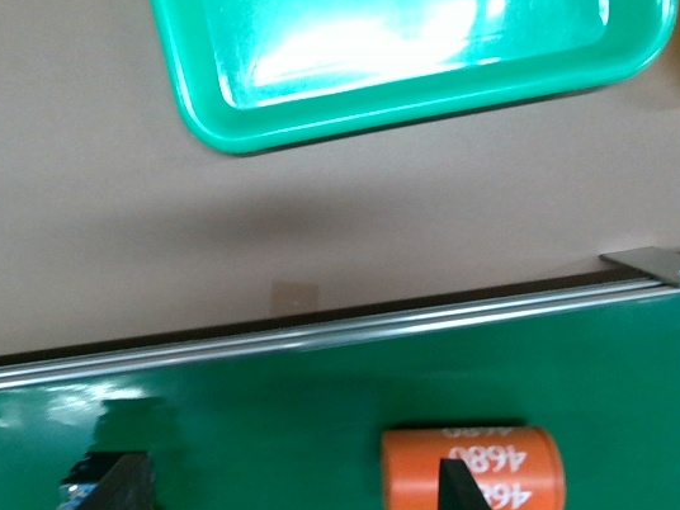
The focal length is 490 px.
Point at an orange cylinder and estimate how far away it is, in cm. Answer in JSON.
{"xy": [513, 461], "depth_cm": 22.9}
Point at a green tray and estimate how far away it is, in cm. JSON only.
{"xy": [275, 66], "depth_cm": 26.6}
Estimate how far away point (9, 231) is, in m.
0.293
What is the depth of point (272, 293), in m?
0.305
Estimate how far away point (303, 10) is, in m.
0.258
